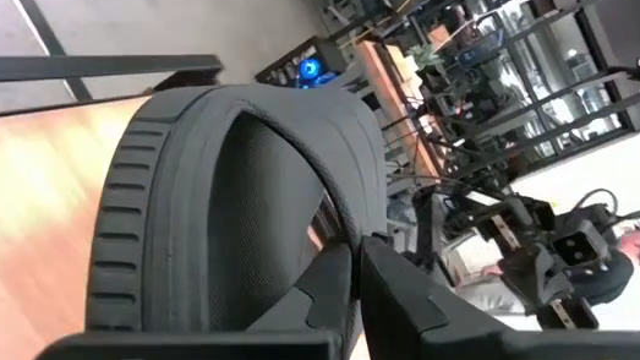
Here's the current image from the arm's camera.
The point at (187,251) appears at a camera distance of 8 cm.
From the viewpoint of this photo, the point at (180,115) is 10 cm away.
The distance between the lens and the point at (608,52) is 415 cm.
Looking at the point at (77,48) and the point at (565,148), the one further back is the point at (565,148).
The vector from the point at (420,9) to the point at (565,148) has a length of 244 cm.
From the point at (187,251) to the point at (180,115) it is 3 cm.
Comparing the point at (121,262) and the point at (420,9), the more distant object is the point at (420,9).
The point at (608,52) lies at a distance from the point at (77,48) of about 483 cm.
